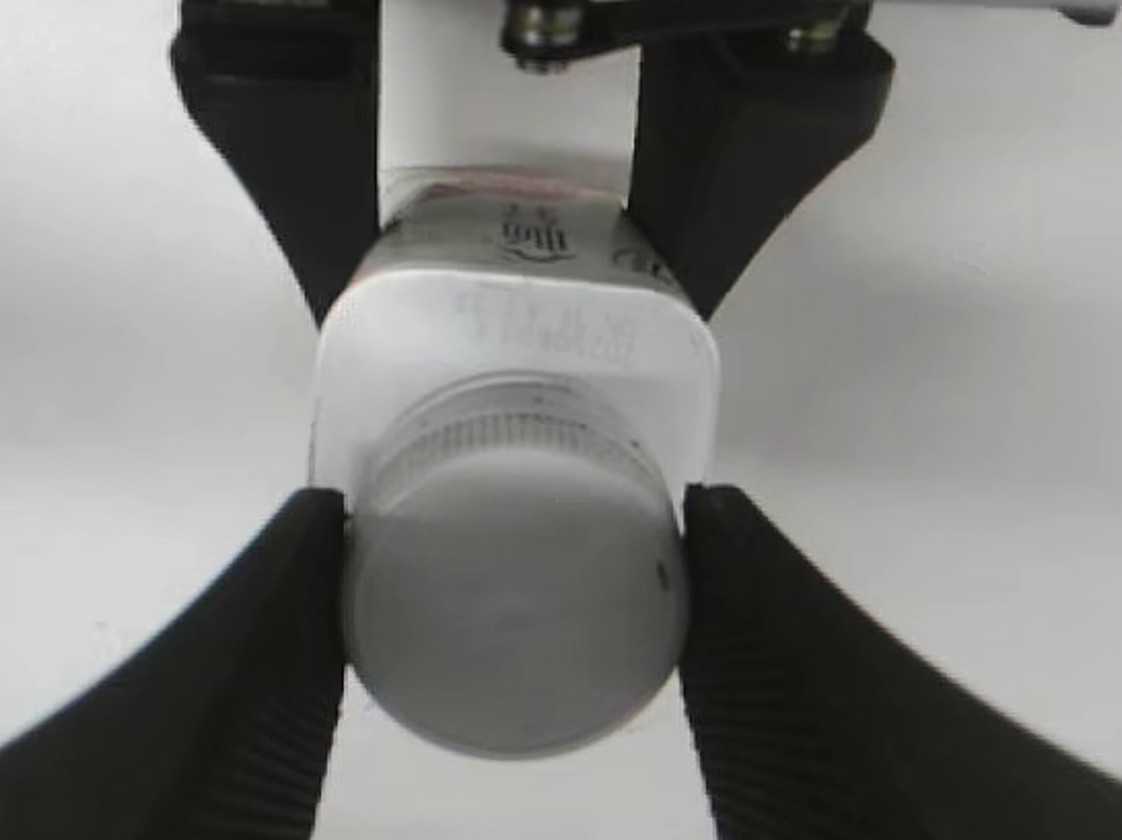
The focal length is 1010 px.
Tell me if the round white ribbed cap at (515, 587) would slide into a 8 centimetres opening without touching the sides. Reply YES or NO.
YES
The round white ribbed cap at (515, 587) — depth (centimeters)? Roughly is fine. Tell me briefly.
The camera is 11 centimetres from the round white ribbed cap at (515, 587).
